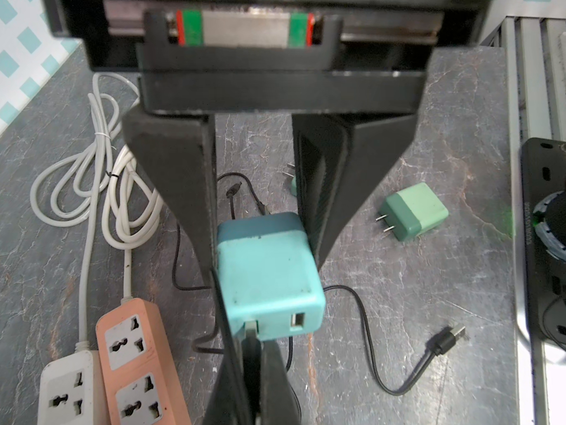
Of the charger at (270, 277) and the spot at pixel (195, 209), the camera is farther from the charger at (270, 277).
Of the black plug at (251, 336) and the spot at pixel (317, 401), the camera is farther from the spot at pixel (317, 401).
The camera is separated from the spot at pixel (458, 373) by 24 cm.
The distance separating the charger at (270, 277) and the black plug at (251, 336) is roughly 2 cm.
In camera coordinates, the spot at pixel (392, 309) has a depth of 27 cm.
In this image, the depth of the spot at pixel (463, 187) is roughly 32 cm.
